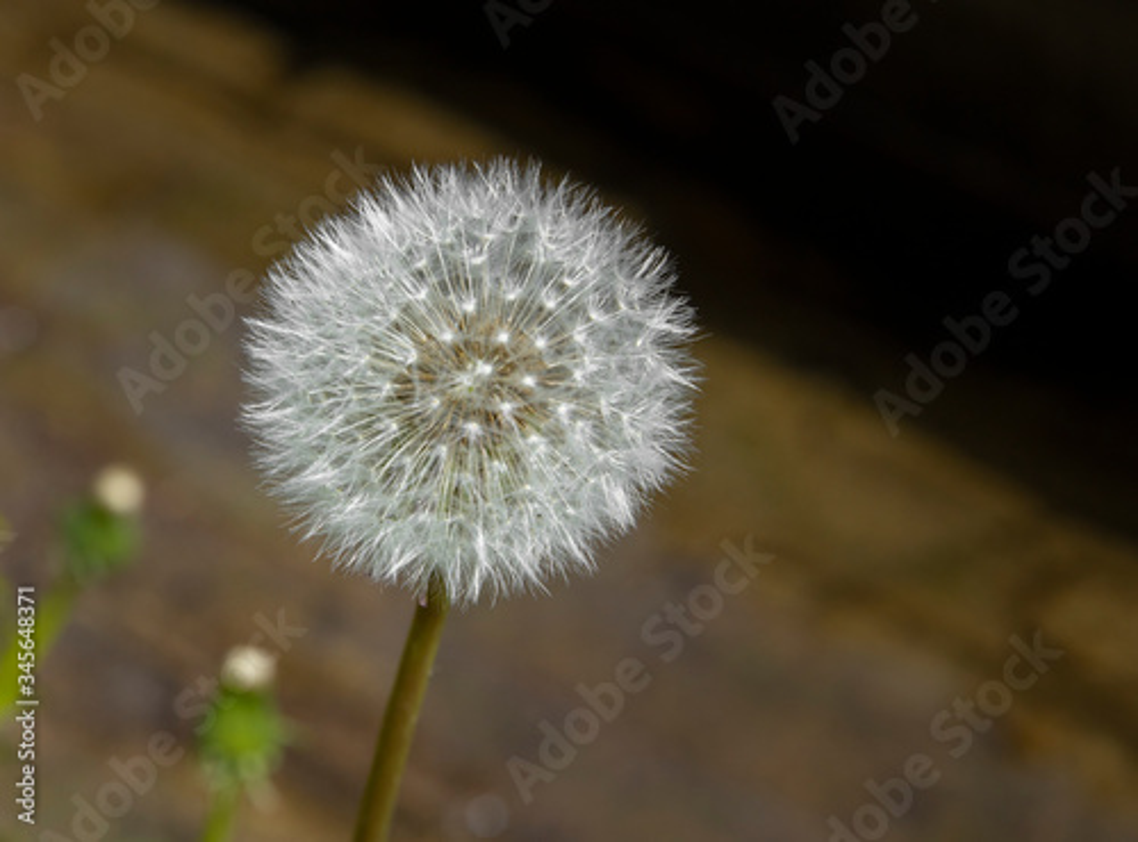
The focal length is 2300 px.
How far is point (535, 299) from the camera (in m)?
0.230
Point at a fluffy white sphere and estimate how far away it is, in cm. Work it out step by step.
Pixel: (472, 381)
Edges: (258, 449), (690, 312)
Size in the image = sqrt((690 - 258)^2 + (449 - 312)^2) = 453 px
Real size ≈ 4.5 cm
Depth = focal length * real size / size in the image = 2300 * 4.5 / 453 = 22.8 cm
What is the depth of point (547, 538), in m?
0.221
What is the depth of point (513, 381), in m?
0.226
